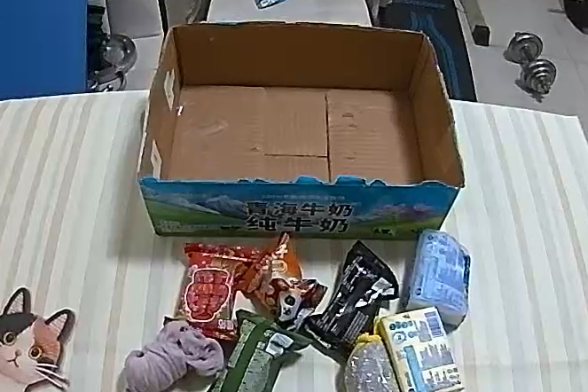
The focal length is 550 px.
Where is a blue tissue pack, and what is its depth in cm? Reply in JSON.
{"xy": [438, 274], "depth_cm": 54.4}
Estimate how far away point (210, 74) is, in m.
0.673
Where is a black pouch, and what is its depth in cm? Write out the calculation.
Pixel: (354, 296)
Edges: (312, 344), (383, 261)
Span in pixels = √((383 − 312)² + (344 − 261)²) = 109 px
Physical span ≈ 11.5 cm
Depth = focal length × physical span ÷ span in pixels = 550 × 11.5 ÷ 109 = 58.0 cm
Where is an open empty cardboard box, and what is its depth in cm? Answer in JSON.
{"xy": [301, 119], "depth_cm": 66.9}
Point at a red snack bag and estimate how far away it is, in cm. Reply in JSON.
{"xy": [212, 287], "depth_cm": 53.8}
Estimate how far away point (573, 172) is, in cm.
66.0
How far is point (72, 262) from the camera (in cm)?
57.8
